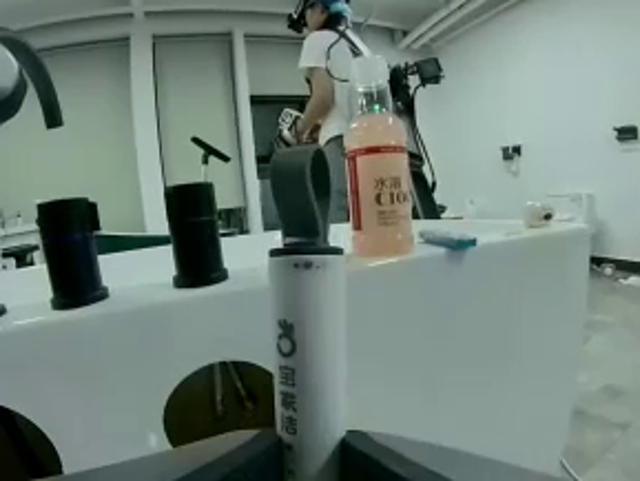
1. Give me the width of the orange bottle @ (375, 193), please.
56 mm
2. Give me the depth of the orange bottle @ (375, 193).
282 mm
